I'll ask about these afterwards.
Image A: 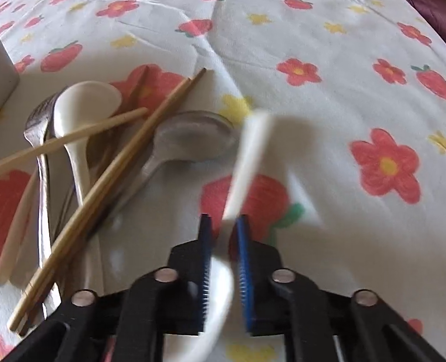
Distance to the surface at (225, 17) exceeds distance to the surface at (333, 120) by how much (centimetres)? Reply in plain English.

by 7.0 cm

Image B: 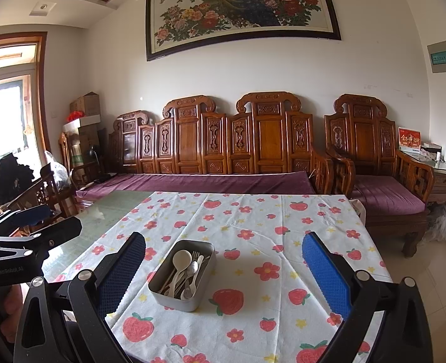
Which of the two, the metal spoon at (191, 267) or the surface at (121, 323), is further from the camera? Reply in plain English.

The metal spoon at (191, 267) is the farther one.

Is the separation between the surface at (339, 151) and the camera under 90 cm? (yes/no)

no

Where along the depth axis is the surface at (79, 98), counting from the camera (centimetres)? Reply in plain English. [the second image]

168.6 cm.

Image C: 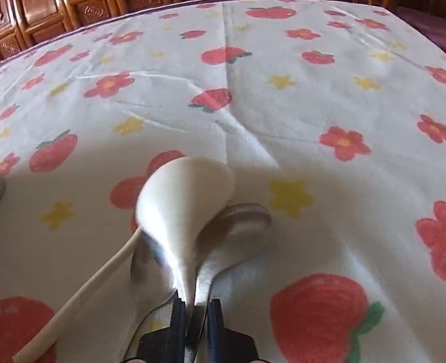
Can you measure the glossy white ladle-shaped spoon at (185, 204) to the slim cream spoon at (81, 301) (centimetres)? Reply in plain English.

7.2 cm or so.

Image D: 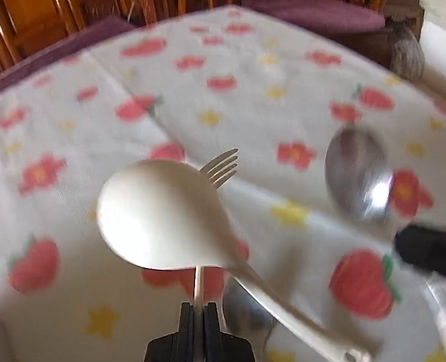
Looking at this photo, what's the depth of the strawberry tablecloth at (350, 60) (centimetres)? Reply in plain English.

About 39.5 cm from the camera.

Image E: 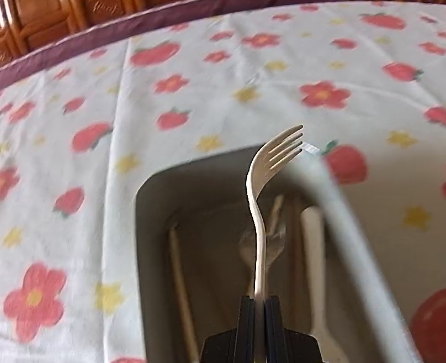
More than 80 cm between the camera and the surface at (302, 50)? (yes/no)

no

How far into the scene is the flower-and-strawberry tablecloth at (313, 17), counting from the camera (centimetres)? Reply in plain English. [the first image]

It's roughly 24.0 cm from the lens.

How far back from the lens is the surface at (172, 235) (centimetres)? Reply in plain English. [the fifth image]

It's about 24.8 cm away.

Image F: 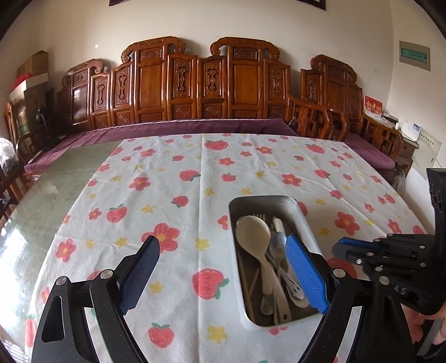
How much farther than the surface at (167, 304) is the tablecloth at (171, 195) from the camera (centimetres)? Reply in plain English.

Around 18.8 cm, I think.

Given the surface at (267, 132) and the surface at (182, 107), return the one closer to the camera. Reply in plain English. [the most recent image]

That's the surface at (267, 132).

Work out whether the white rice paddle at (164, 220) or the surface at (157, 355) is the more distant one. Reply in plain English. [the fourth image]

The white rice paddle at (164, 220) lies farther out.

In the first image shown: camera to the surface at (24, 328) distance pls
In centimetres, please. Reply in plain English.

Approximately 9.4 cm.

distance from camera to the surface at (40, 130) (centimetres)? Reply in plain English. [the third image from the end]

Somewhere near 32.3 cm.

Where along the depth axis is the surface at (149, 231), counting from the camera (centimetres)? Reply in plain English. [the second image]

Approximately 69.6 cm.

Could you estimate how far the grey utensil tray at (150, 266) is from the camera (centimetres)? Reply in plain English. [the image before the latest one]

19.3 cm, roughly.

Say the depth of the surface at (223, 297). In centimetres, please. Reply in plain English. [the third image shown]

13.0 cm.

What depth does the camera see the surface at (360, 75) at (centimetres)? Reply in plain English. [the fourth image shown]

About 36.5 cm from the camera.

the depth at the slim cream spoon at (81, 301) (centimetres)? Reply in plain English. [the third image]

The camera is 12.8 cm from the slim cream spoon at (81, 301).

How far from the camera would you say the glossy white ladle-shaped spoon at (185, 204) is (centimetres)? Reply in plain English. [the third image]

Depth: 13.6 cm.

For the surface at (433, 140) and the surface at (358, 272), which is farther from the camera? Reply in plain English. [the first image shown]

The farther one is the surface at (433, 140).

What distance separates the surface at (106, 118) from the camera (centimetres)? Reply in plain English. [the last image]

Looks like 116.6 cm.

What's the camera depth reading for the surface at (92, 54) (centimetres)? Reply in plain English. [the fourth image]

Its depth is about 47.3 cm.

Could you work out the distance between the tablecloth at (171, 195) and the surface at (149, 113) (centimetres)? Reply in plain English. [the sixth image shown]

Looks like 107.6 cm.

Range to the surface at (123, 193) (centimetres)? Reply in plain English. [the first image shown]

Maybe 13.8 cm.

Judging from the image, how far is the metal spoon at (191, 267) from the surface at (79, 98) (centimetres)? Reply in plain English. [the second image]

238.1 cm

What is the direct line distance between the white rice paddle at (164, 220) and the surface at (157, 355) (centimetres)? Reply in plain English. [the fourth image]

It comes to 5.3 cm.

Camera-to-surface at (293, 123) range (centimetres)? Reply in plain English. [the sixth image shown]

Roughly 113.5 cm.

